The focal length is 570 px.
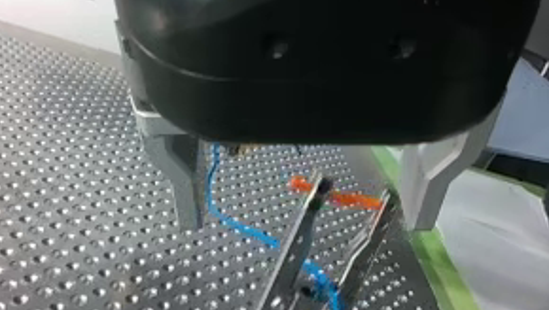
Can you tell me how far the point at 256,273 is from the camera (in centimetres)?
42.1

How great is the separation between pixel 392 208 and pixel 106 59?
2.115 feet

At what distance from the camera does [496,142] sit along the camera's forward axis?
3.104 feet

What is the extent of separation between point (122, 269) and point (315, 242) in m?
0.18

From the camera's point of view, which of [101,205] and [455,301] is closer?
[101,205]

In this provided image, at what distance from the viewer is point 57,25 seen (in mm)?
1205

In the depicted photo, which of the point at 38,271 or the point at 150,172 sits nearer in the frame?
the point at 38,271

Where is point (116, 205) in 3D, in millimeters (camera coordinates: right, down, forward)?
(-123, 39, 443)

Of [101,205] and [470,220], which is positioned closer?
[101,205]

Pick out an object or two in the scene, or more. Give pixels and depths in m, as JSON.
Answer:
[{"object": "post", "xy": [292, 252], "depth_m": 0.189}]

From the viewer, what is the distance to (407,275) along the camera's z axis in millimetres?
500

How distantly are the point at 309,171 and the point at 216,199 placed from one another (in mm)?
163

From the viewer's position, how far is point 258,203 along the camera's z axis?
1.729ft

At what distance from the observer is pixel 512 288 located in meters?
0.56

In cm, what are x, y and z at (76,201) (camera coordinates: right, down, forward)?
(-14.8, 3.5, 42.8)

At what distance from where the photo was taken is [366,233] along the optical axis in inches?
7.52

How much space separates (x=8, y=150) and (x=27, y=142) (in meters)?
0.02

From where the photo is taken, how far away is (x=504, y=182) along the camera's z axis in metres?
0.89
